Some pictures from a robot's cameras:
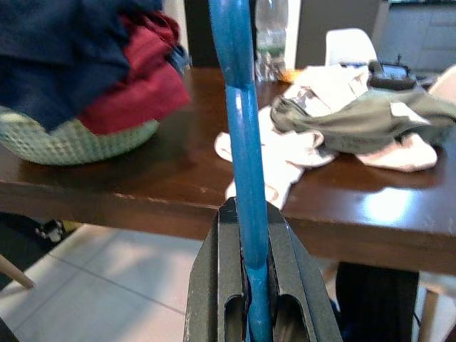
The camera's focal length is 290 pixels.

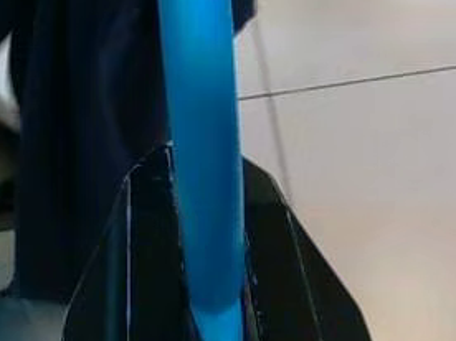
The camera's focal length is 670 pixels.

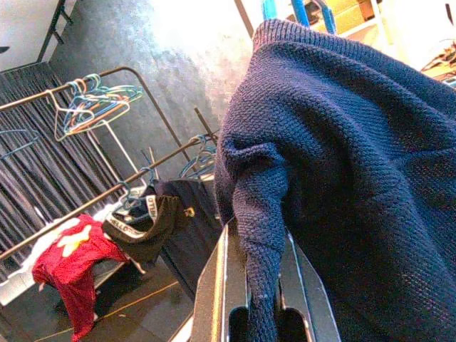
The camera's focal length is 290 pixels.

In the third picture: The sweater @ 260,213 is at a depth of 7.6 cm.
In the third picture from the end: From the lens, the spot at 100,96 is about 29.3 cm away.
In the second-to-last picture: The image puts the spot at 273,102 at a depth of 103.4 cm.
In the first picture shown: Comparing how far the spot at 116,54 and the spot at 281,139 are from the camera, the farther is the spot at 281,139.
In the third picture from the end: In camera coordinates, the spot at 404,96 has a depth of 40.1 cm.
